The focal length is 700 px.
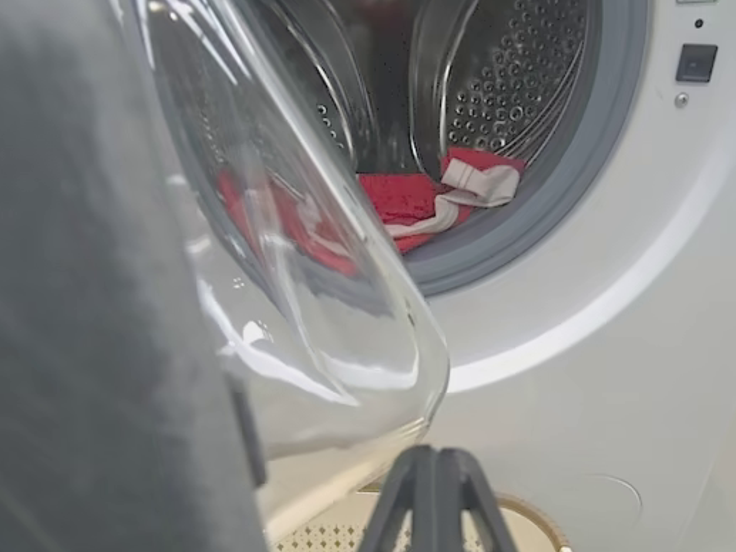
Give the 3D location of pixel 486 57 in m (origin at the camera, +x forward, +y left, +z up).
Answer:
(0.702, -0.116, 0.208)

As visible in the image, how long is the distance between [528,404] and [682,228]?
162 millimetres

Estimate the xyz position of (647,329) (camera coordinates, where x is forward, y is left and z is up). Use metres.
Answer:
(0.466, -0.193, -0.036)

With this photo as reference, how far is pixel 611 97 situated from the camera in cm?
41.3

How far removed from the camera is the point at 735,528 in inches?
25.15

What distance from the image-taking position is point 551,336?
0.482m

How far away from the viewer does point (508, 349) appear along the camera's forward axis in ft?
1.610

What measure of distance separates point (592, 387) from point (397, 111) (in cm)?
36.2

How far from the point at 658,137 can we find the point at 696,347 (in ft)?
0.508

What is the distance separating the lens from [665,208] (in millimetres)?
436

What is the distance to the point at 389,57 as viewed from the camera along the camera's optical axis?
706 millimetres

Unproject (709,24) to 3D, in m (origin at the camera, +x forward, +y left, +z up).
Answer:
(0.384, -0.186, 0.136)

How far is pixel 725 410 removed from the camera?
502mm

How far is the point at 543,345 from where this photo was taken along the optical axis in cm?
48.4

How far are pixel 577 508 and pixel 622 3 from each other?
1.259ft

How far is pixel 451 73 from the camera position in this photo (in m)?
0.708
